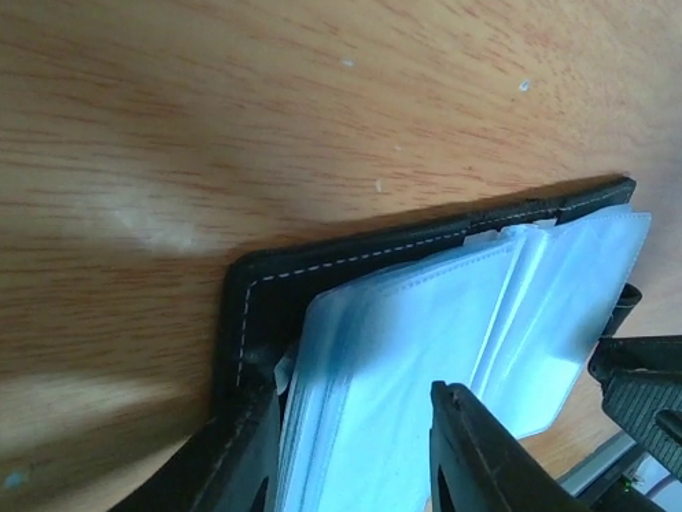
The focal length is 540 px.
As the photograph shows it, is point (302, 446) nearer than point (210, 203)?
No

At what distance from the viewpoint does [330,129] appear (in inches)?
3.28

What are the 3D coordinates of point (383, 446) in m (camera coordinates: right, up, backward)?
(0.010, -0.043, -0.123)

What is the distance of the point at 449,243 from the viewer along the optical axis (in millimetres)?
114

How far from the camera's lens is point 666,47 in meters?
0.155

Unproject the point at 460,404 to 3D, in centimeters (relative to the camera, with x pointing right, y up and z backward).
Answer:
(1.9, -2.3, -8.4)

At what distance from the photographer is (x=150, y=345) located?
80mm

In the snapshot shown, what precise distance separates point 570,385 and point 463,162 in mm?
132

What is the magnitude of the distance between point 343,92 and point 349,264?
0.097 ft

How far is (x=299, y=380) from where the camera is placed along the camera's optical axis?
9.5cm

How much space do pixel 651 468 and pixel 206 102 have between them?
0.597 meters

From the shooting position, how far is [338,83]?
0.080 metres

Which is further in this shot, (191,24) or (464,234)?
(464,234)

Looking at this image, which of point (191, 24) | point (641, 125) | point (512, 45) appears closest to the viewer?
point (191, 24)

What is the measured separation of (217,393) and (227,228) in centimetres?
3.0

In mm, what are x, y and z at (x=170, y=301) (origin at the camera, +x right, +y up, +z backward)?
(-25, -6, -79)

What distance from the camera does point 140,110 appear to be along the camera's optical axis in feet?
0.205

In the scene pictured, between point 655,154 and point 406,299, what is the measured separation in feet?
0.467

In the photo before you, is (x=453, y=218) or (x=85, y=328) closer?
(x=85, y=328)

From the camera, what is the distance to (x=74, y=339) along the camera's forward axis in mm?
72

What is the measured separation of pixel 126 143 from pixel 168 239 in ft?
0.050

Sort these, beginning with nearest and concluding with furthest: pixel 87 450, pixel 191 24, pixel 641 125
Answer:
1. pixel 191 24
2. pixel 87 450
3. pixel 641 125

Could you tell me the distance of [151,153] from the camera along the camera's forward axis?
2.60 inches
